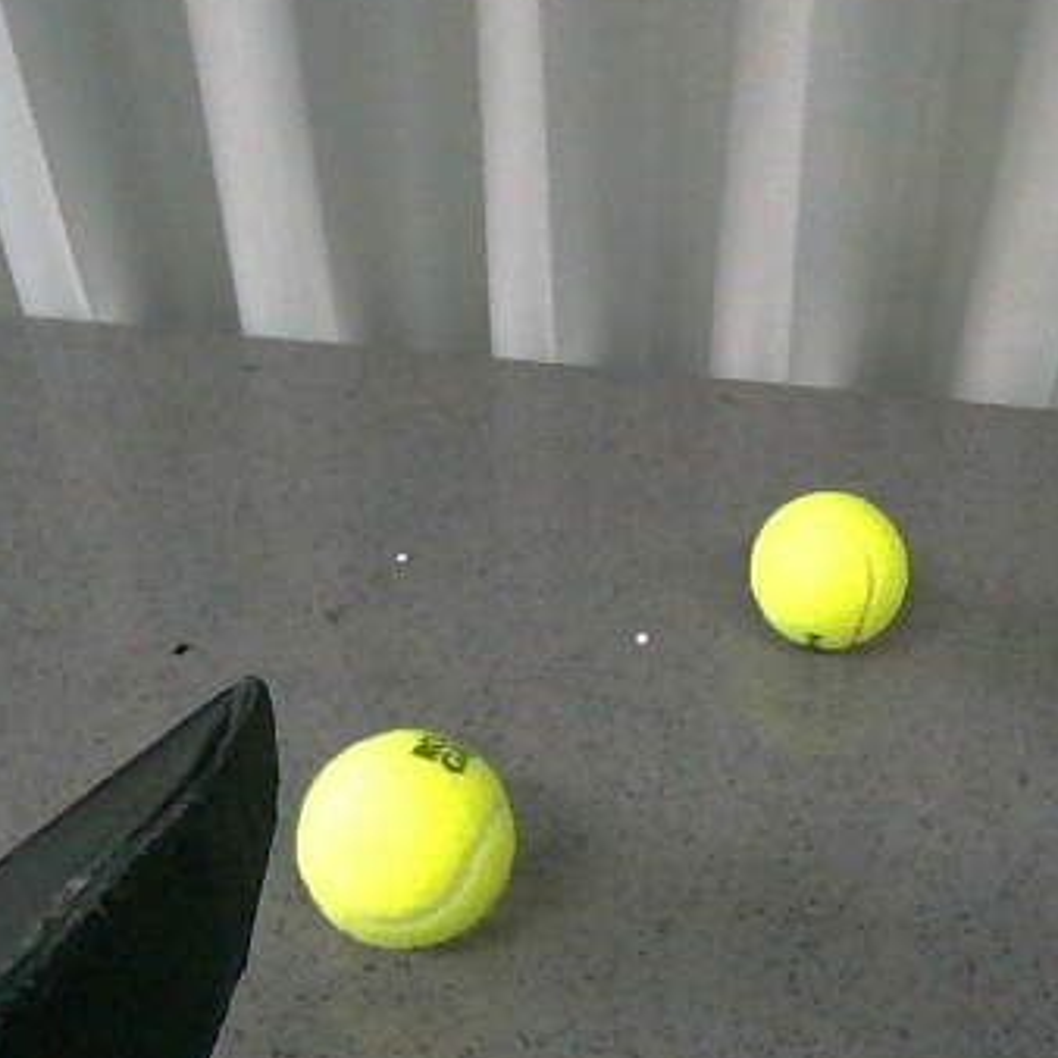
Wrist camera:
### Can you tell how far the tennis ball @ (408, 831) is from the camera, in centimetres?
Approximately 37.0 centimetres.

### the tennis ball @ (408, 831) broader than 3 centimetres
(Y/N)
Y.

